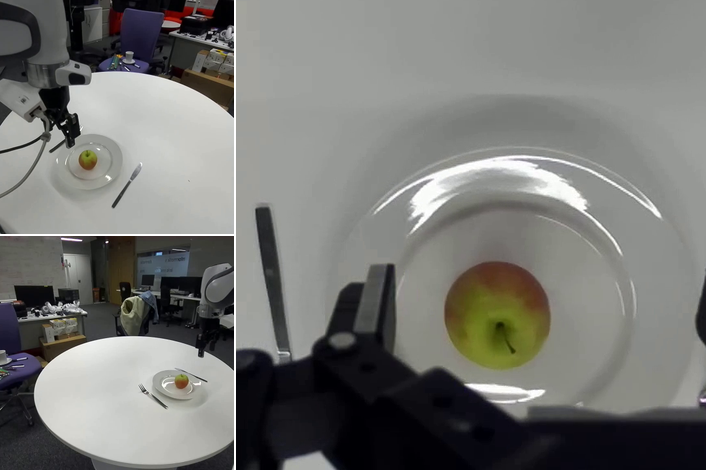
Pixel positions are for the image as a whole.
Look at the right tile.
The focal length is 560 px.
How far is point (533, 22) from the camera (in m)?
0.360
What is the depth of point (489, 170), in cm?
36.9
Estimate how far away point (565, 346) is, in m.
0.406
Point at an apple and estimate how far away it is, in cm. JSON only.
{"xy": [497, 315], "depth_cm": 33.3}
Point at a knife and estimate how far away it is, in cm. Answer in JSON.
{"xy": [271, 274], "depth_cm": 40.6}
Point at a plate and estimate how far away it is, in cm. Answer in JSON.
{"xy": [581, 306], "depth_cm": 39.8}
